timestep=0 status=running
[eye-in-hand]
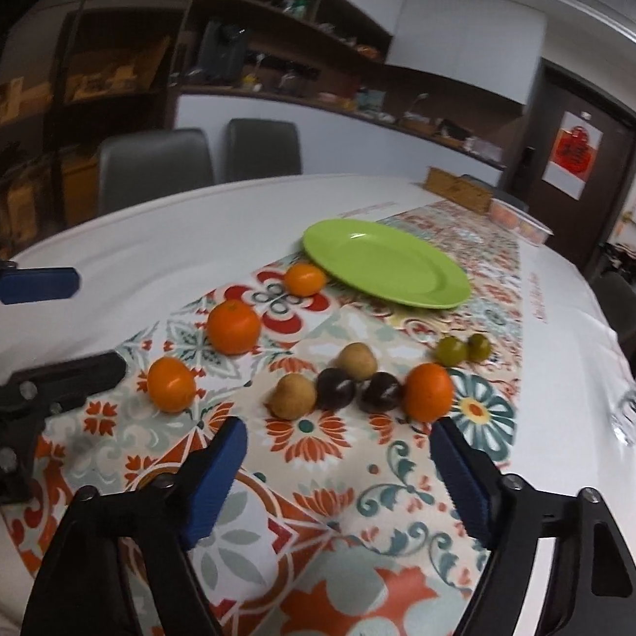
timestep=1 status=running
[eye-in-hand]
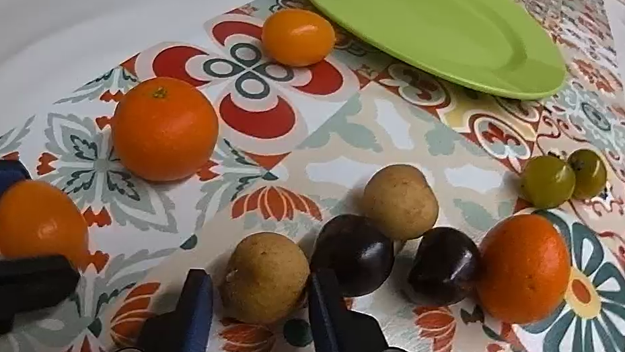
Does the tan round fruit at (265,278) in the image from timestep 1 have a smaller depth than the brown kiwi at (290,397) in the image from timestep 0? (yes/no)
yes
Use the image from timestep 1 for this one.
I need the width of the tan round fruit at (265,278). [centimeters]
2.3 cm
